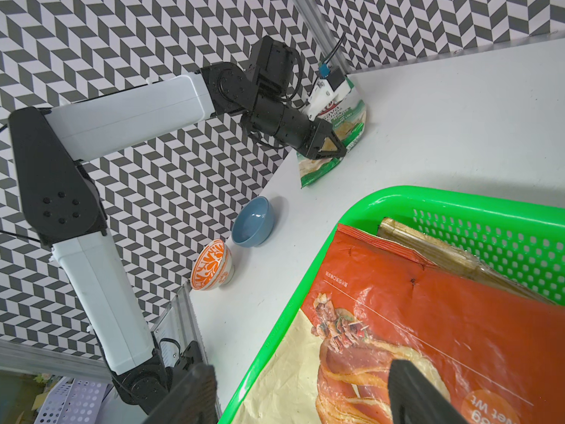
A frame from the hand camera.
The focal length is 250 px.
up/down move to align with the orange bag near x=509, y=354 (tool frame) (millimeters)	36 down
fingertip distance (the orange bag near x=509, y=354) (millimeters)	132
